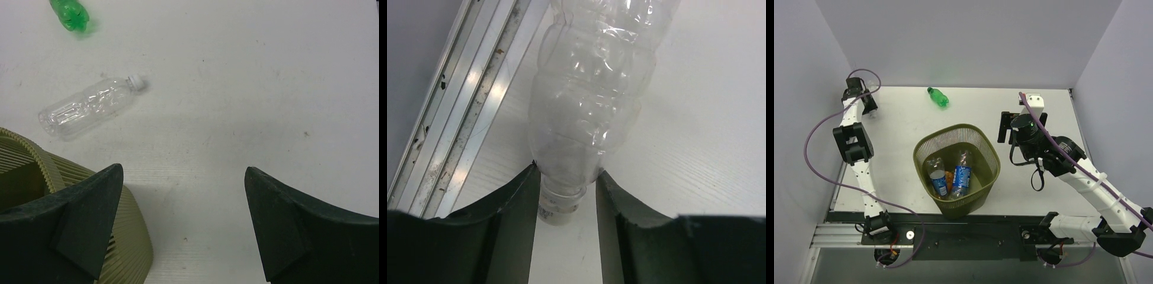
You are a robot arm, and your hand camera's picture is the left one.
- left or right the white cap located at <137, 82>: Left.
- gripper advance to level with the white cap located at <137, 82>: 12.3 in.
